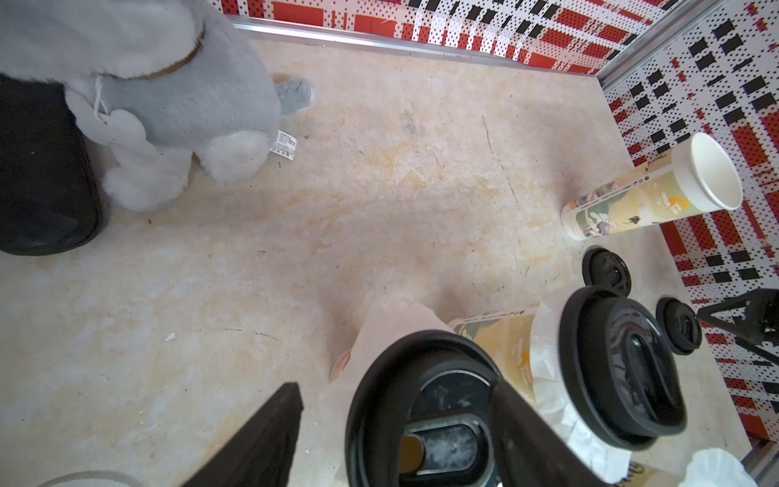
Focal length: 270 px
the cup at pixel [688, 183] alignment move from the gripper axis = Right by 12.6 in / up by 0.2 in.
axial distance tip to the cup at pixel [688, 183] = 9.0 in.
